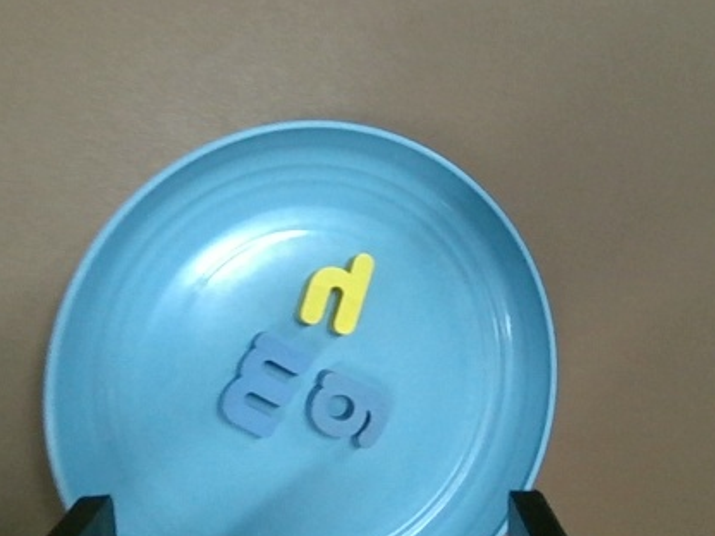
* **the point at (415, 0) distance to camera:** 11 inches
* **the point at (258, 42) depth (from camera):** 11 inches
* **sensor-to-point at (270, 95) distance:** 11 inches
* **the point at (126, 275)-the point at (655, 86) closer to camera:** the point at (126, 275)
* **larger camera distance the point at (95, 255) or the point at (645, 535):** the point at (645, 535)
